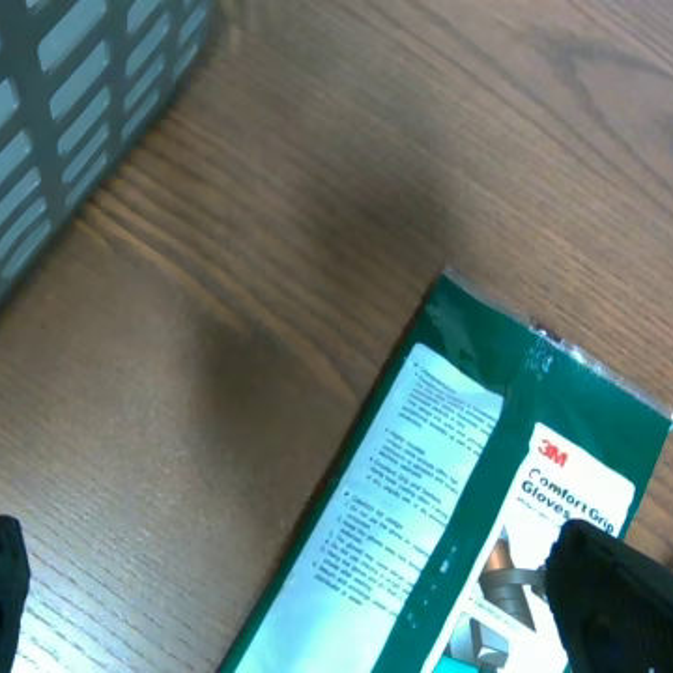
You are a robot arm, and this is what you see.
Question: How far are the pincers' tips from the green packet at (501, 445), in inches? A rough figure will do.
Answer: Approx. 8 inches.

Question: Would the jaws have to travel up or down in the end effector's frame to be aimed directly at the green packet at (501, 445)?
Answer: Down.

